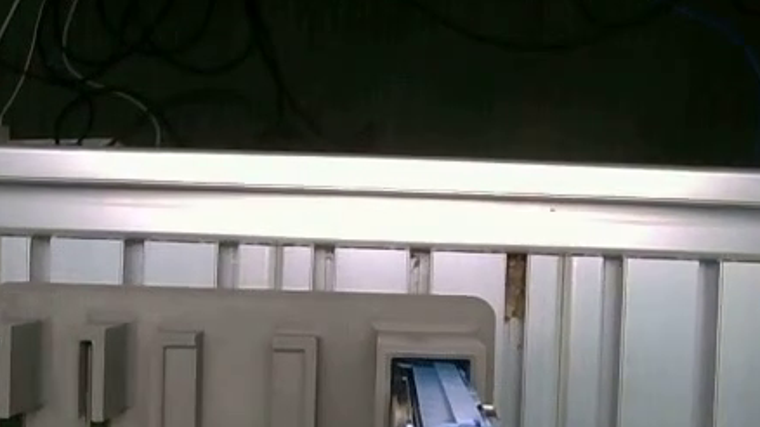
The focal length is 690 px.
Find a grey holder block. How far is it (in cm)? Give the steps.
Pixel: (177, 351)
Edge pixels: (150, 406), (201, 408)
Apparent span = sqrt((201 - 150)^2 + (408 - 406)^2) = 51 px
True span: about 1.9 cm
Distance from the camera = focal length * true span / apparent span = 690 * 1.9 / 51 = 25.7 cm
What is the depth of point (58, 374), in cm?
27.1
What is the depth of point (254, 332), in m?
0.277
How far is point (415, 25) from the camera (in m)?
1.121
